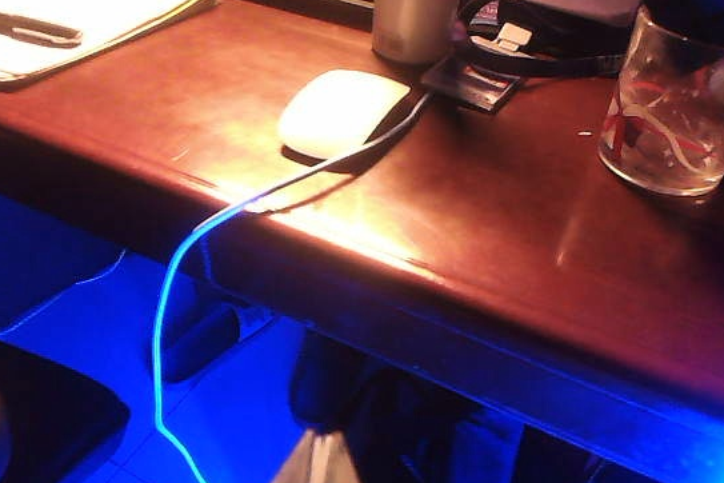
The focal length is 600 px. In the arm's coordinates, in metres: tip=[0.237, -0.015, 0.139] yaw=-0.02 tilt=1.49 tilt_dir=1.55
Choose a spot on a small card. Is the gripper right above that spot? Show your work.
Small card: at (482, 91)
Going straight down, the gripper lands: below the picture
Error right in the picture ≈ 0.082 m
Error up in the picture ≈ 0.352 m
Picture right, in the arm's axes = (cos(yaw), sin(yaw)) = (cos(-0.02), sin(-0.02)) = (1.000, -0.020)
Picture up, in the arm's axes = (-sin(yaw), cos(yaw)) = (0.020, 1.000)
Move = error right × picture right + error up × picture up = 0.082 × (1.000, -0.020) + 0.352 × (0.020, 1.000) = (0.089, 0.350) m
Target = tip + move = (0.237, -0.015) + (0.089, 0.350) = (0.326, 0.335) m
Distance to move = √(0.089² + 0.350²) = 0.361 m
Lined up (within 0.02 m)? 0.361 ≥ 0.02, so no
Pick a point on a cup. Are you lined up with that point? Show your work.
Cup: at (688, 99)
Going straight down, the gripper lands: below the picture
Error right in the picture ≈ 0.172 m
Error up in the picture ≈ 0.243 m
Picture right, in the arm's axes = (cos(yaw), sin(yaw)) = (cos(-0.02), sin(-0.02)) = (1.000, -0.020)
Picture up, in the arm's axes = (-sin(yaw), cos(yaw)) = (0.020, 1.000)
Move = error right × picture right + error up × picture up = 0.172 × (1.000, -0.020) + 0.243 × (0.020, 1.000) = (0.177, 0.240) m
Target = tip + move = (0.237, -0.015) + (0.177, 0.240) = (0.414, 0.225) m
Distance to move = √(0.177² + 0.240²) = 0.298 m
Lined up (within 0.02 m)? 0.298 ≥ 0.02, so no
